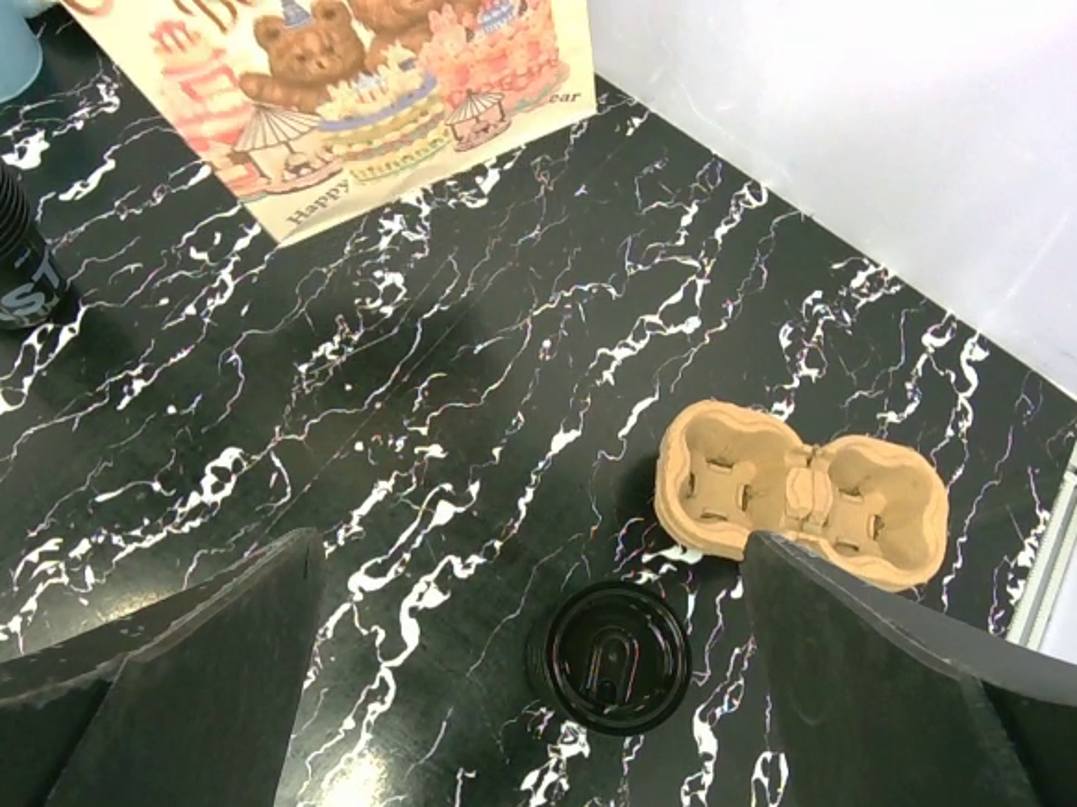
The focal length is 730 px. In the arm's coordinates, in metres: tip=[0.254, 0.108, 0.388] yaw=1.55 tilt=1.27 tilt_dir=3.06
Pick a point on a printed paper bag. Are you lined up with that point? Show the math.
Printed paper bag: pixel (324, 106)
Going straight down, the gripper lands at: (437, 691)
Gap right in the picture ≈ -0.079 m
Gap up in the picture ≈ 0.251 m
Picture right, in the arm's axes = (cos(yaw), sin(yaw)) = (cos(1.55), sin(1.55)) = (0.021, 1.000)
Picture up, in the arm's axes = (-sin(yaw), cos(yaw)) = (-1.000, 0.021)
Move = gap right × picture right + gap up × picture up = -0.079 × (0.021, 1.000) + 0.251 × (-1.000, 0.021) = (-0.253, -0.074) m
Target = tip + move = (0.254, 0.108) + (-0.253, -0.074) = (0.001, 0.034) m
Length of the move = √((-0.253)² + (-0.074)²) = 0.264 m
Lined up (within 0.02 m)? 0.264 ≥ 0.02, so no
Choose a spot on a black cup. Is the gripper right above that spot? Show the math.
Black cup: pixel (609, 658)
Going straight down, the gripper lands at: (437, 691)
Gap right in the picture ≈ 0.099 m
Gap up in the picture ≈ 0.014 m
Picture right, in the arm's axes = (cos(yaw), sin(yaw)) = (cos(1.55), sin(1.55)) = (0.021, 1.000)
Picture up, in the arm's axes = (-sin(yaw), cos(yaw)) = (-1.000, 0.021)
Move = gap right × picture right + gap up × picture up = 0.099 × (0.021, 1.000) + 0.014 × (-1.000, 0.021) = (-0.012, 0.099) m
Target = tip + move = (0.254, 0.108) + (-0.012, 0.099) = (0.242, 0.207) m
Length of the move = √((-0.012)² + 0.099²) = 0.100 m
Lined up (within 0.02 m)? 0.100 ≥ 0.02, so no
